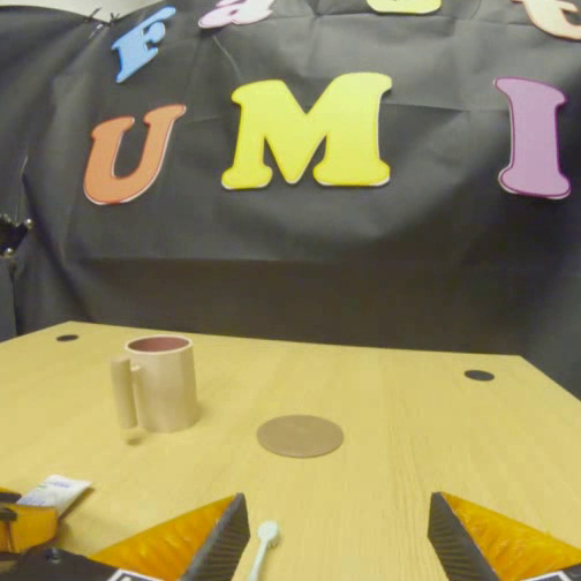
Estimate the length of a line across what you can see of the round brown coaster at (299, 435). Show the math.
True size ≈ 8.5 cm
Edges: (257, 436), (344, 436)
Size in the image = 344 − 257 = 87 px
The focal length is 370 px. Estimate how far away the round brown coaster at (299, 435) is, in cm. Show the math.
Depth = focal length × true size ÷ size in the image = 370 × 8.5 ÷ 87 = 36.1 cm
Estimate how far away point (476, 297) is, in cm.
66.0
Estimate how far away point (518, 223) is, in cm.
60.9
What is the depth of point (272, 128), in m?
0.66
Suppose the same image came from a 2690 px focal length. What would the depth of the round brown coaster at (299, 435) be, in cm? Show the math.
Depth = focal length × true size ÷ size in the image = 2690 × 8.5 ÷ 87 = 262.8 cm
